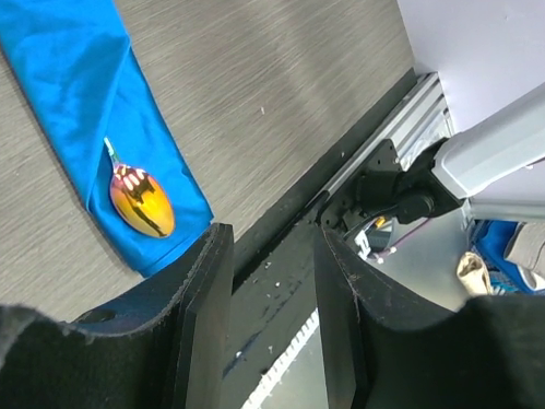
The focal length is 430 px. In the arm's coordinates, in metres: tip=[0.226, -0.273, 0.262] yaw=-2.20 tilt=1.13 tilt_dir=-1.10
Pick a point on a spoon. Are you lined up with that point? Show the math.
Spoon: pixel (139, 198)
Going straight down, the gripper lands at: (52, 217)
Gap right in the picture ≈ 0.056 m
Gap up in the picture ≈ 0.015 m
Picture right, in the arm's axes = (cos(yaw), sin(yaw)) = (cos(-2.20), sin(-2.20)) = (-0.589, -0.808)
Picture up, in the arm's axes = (-sin(yaw), cos(yaw)) = (0.808, -0.589)
Move = gap right × picture right + gap up × picture up = 0.056 × (-0.589, -0.808) + 0.015 × (0.808, -0.589) = (-0.021, -0.054) m
Goal = tip + move = (0.226, -0.273) + (-0.021, -0.054) = (0.205, -0.327) m
Distance to move = √((-0.021)² + (-0.054)²) = 0.058 m
Lined up (within 0.02 m)? 0.058 ≥ 0.02, so no
